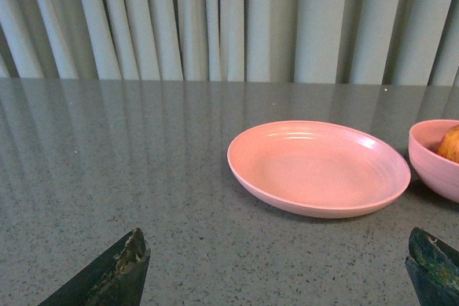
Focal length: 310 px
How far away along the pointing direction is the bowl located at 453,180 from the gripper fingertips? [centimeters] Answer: 15.9
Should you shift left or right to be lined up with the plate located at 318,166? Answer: right
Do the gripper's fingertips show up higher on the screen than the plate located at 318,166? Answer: no
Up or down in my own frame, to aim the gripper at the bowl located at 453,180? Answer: down
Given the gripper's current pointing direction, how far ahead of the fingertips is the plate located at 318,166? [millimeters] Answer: 243
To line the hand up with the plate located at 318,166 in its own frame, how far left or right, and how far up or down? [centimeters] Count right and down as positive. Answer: (8.0, 11.5)
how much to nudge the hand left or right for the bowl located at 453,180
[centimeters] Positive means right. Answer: 18.0
